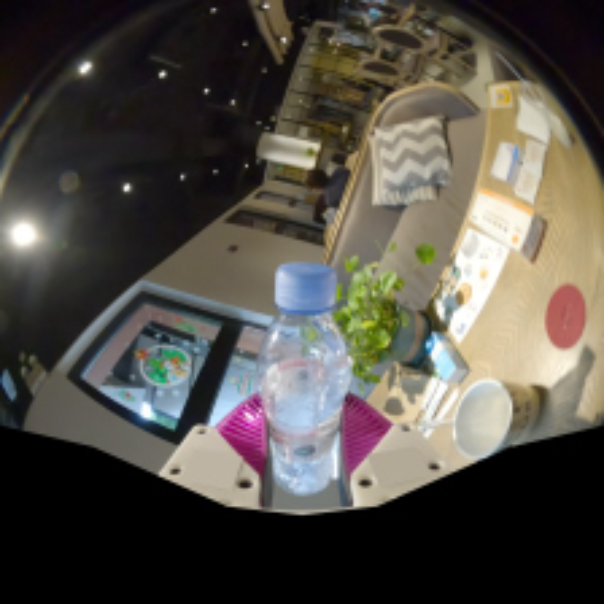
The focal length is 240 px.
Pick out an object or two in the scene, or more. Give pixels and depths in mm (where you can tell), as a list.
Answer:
- small green potted plant [373,306]: 472 mm
- zigzag cushion [411,157]: 878 mm
- clear plastic water bottle [306,378]
- white cup [484,416]: 193 mm
- light tabletop [519,311]

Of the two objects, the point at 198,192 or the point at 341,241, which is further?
the point at 198,192

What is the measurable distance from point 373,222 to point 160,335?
5.457ft

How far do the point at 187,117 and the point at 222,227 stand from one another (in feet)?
6.099

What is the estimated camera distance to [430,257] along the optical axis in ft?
1.450

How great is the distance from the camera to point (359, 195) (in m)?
1.241

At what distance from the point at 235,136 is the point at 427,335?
4.506m

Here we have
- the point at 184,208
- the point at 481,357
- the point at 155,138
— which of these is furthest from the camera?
the point at 184,208

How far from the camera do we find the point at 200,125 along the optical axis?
2362mm

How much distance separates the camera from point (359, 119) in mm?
4316

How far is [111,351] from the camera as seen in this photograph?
121.8 centimetres

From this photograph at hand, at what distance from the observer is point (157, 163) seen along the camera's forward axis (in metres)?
1.921

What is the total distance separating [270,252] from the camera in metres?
3.017

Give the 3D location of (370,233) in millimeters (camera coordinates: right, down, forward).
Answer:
(400, -402, 1325)

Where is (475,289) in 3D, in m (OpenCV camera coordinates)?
(0.338, -0.021, 0.370)

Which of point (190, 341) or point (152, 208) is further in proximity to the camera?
point (152, 208)

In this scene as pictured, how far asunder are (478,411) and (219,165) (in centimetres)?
414.2

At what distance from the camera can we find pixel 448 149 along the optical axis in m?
0.760
